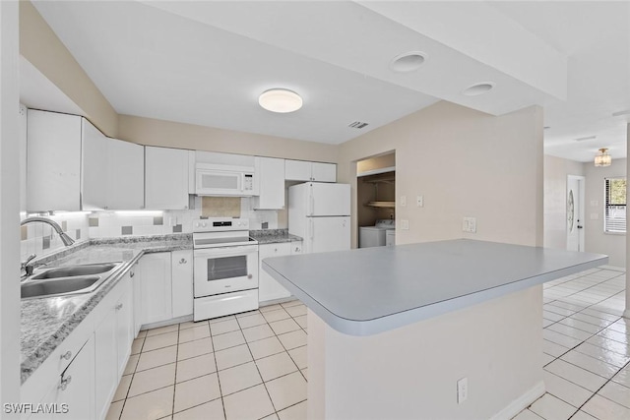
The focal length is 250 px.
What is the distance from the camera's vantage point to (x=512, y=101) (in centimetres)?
178

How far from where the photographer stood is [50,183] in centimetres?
183

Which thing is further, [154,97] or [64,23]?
[154,97]

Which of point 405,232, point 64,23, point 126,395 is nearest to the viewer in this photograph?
point 64,23

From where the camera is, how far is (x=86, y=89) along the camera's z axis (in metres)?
2.03

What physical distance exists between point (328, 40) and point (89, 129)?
2.15 m

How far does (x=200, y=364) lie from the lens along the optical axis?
7.12 feet

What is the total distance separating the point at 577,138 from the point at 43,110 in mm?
6185

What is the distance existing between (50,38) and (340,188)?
316cm

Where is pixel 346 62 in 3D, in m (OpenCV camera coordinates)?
(0.17, -0.79, 1.35)

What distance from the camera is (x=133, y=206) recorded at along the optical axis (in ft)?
9.23

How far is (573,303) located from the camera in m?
3.51

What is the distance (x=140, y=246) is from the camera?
9.53 feet

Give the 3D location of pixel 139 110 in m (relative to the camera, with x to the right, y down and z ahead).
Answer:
(-1.98, -1.12, 2.84)

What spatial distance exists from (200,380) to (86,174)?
1.88 m

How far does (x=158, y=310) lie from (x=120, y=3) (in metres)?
2.72

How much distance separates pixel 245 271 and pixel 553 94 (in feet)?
10.9

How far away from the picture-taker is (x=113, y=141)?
261 centimetres

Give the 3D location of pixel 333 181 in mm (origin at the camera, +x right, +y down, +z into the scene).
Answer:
(305, -478, 4227)

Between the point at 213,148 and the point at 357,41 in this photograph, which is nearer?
the point at 357,41

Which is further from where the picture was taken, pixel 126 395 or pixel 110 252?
pixel 110 252

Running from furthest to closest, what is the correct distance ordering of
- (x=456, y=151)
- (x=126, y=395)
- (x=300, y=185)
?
(x=300, y=185) > (x=456, y=151) > (x=126, y=395)

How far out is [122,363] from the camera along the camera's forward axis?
1.92 meters
